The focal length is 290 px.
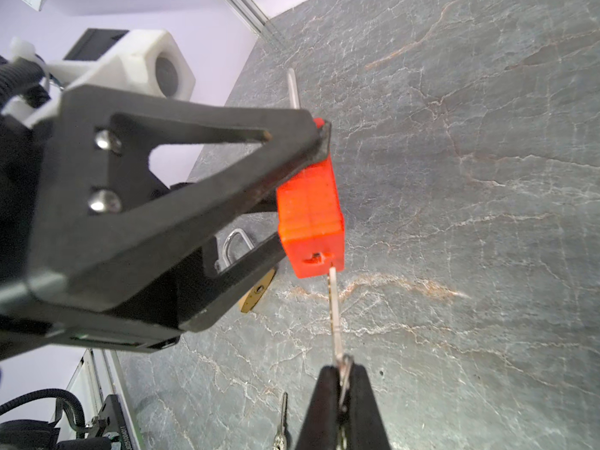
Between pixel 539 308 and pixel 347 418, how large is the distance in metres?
0.146

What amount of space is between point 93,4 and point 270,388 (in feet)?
2.222

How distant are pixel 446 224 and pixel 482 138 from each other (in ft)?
0.232

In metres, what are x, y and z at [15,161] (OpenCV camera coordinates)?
(-0.076, -0.016, 0.090)

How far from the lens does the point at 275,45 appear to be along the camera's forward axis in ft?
1.924

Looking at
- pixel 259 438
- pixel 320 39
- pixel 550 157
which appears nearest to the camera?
pixel 550 157

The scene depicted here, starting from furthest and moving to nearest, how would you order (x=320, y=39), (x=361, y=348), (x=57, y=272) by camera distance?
(x=320, y=39) > (x=361, y=348) > (x=57, y=272)

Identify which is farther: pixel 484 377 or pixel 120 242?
pixel 484 377

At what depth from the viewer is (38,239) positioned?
0.078 metres

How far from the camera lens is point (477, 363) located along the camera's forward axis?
16.4cm

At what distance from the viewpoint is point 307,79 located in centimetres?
44.2

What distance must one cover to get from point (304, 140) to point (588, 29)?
0.247 m

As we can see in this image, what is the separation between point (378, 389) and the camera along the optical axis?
0.203 m

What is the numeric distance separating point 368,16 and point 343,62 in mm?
71

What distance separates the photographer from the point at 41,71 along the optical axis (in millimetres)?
150

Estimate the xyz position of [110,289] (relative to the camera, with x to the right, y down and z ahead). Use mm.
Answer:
(-49, 16, 85)

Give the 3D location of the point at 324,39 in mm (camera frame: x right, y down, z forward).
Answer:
(42, -275, 449)

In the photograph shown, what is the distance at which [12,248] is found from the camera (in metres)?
0.081

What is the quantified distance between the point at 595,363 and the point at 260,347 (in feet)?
0.861

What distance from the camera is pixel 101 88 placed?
0.338 feet

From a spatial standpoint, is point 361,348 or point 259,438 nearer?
point 361,348

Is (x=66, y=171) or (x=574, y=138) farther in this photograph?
(x=574, y=138)

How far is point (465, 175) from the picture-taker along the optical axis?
20.8 cm
